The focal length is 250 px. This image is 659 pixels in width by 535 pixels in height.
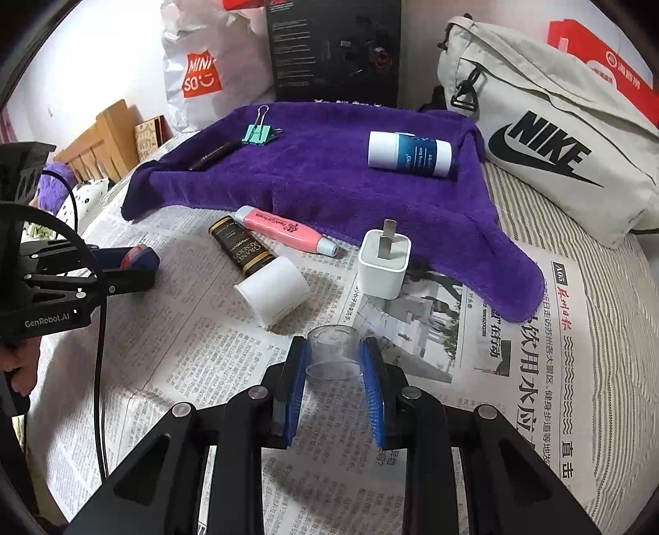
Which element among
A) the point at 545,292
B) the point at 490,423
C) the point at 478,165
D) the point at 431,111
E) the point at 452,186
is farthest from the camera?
the point at 431,111

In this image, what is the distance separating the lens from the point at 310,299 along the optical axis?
5.80 inches

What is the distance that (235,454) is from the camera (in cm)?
4.8

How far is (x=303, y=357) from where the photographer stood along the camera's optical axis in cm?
10.2

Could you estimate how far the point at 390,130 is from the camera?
0.268 m

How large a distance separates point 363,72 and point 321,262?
0.322m

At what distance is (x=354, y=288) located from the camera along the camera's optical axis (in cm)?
15.1

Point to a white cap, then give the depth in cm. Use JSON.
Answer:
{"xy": [276, 292], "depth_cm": 12.3}

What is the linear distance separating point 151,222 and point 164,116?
65.8 cm

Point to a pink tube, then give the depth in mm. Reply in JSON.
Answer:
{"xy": [284, 228], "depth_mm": 168}

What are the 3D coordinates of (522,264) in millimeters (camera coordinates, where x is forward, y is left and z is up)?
(116, -107, 9)

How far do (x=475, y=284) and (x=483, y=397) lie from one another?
0.225 feet

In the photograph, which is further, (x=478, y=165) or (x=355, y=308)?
(x=478, y=165)

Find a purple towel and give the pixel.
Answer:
(329, 182)

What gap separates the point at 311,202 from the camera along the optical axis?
0.158 meters

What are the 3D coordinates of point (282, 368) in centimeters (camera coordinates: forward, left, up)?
(8.9, 2.0, -3.3)

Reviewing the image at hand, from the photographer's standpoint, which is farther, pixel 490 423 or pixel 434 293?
pixel 434 293

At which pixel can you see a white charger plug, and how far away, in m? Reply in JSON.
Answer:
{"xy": [382, 264], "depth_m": 0.127}

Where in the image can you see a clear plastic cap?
[334, 352]

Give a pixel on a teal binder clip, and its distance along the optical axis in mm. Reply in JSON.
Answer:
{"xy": [258, 133], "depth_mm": 272}

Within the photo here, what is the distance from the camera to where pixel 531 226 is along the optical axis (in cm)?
18.2

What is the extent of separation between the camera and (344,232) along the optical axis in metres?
0.165

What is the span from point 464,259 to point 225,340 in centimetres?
14.8
